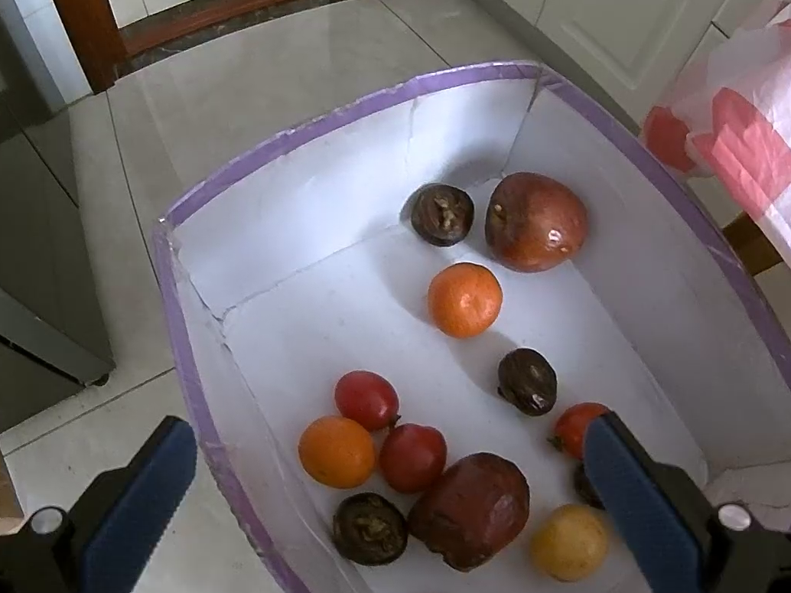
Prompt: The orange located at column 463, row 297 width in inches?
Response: 1.9 in

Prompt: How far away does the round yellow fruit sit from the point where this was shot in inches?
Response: 8.9 in

